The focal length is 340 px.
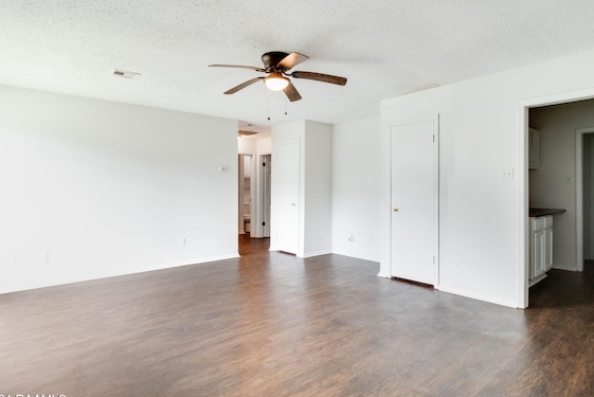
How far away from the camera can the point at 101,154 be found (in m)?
4.83

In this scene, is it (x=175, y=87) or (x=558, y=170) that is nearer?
(x=175, y=87)

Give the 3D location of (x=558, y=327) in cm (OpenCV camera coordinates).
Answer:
(230, 114, 291)

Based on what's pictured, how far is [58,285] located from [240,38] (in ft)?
12.9

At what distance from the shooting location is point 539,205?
525 cm

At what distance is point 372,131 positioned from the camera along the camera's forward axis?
567cm

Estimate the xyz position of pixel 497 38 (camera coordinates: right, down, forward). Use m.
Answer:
(1.64, -1.31, 2.71)

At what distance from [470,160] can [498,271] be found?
1238 mm

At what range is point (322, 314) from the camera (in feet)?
10.9

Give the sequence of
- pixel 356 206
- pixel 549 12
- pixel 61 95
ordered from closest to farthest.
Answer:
pixel 549 12, pixel 61 95, pixel 356 206

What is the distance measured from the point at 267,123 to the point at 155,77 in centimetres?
278

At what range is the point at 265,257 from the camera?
607cm

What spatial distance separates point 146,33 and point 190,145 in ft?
9.77

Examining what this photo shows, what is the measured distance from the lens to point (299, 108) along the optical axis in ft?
16.8

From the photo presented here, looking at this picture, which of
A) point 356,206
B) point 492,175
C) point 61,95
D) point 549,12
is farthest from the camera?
point 356,206

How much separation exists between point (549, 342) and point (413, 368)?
4.11ft

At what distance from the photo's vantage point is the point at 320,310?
343cm

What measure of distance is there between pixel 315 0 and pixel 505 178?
2654 mm

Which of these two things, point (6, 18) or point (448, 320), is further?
point (448, 320)

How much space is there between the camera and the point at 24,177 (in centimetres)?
434

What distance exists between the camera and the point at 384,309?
3.43 metres

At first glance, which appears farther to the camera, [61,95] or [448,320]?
[61,95]

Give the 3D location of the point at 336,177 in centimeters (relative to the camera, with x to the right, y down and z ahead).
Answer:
(74, -40, 638)
